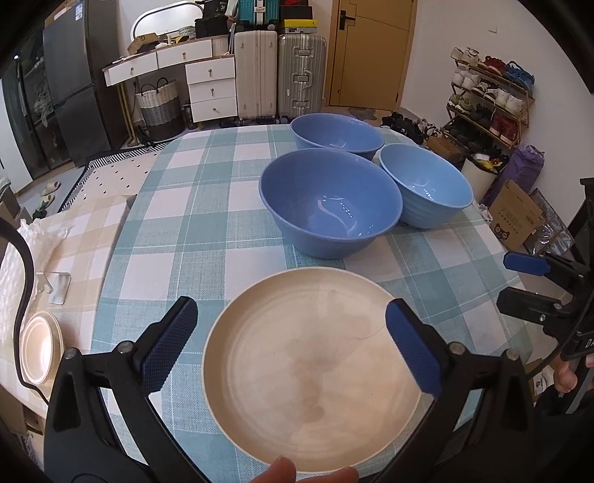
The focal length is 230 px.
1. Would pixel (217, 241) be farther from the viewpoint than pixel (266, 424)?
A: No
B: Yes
B
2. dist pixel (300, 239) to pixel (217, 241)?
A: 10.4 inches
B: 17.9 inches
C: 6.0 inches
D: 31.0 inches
C
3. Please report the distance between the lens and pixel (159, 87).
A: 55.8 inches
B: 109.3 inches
A
